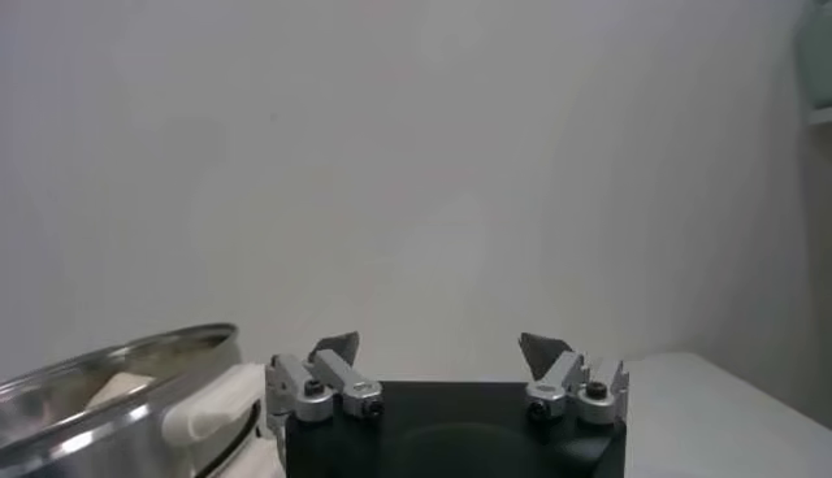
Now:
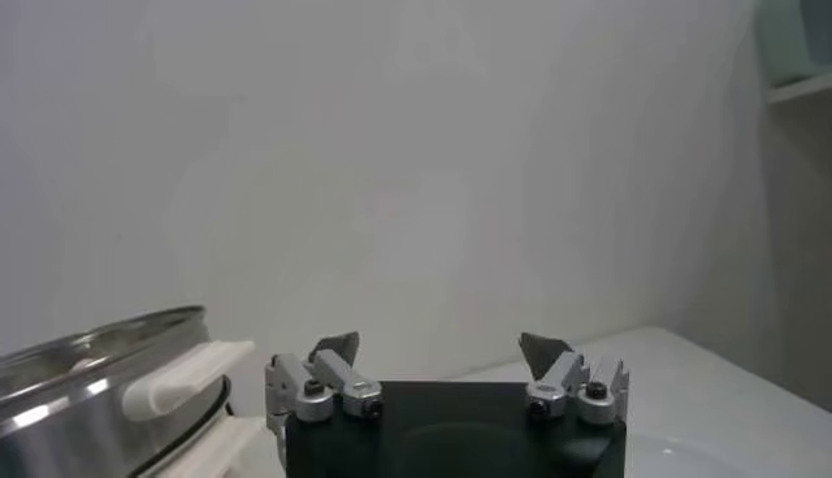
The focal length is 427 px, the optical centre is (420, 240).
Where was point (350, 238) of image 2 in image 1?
[376, 254]
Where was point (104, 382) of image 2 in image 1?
[145, 408]
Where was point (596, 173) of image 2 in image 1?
[625, 193]
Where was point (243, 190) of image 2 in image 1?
[272, 205]
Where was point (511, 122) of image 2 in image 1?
[539, 142]
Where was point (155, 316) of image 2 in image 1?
[187, 331]
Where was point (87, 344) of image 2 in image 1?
[123, 357]
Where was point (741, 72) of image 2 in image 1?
[779, 91]
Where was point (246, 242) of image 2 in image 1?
[274, 256]
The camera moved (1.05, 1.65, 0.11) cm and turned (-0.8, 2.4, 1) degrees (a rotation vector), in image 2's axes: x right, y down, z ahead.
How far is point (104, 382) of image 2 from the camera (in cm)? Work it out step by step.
In image 1: (145, 408)
Lens distortion: small
Corrected for the turn = (145, 408) rotated by (0.8, -2.4, -1) degrees = (124, 411)
Disparity in y = 411 - 382 = 29 px
Pixels from centre = 411 - 240 = 171 px
Depth = (focal length × move down - pixels from centre × move ahead) / disparity = (427 × 1.65 - 171 × 0.11) / 29 = (704.55 - 18.81) / 29 = 685.74 / 29 = 23.6 cm
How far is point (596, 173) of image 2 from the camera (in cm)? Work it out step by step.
In image 1: (625, 193)
Lens distortion: small
Corrected for the turn = (625, 193) rotated by (0.8, -2.4, -1) degrees = (603, 185)
Disparity in y = 185 - 173 = 12 px
Pixels from centre = 185 - 240 = -55 px
Depth = (focal length × move down - pixels from centre × move ahead) / disparity = (427 × 1.65 - (-55) × 0.11) / 12 = (704.55 - (-6.05)) / 12 = 710.6 / 12 = 59.2 cm
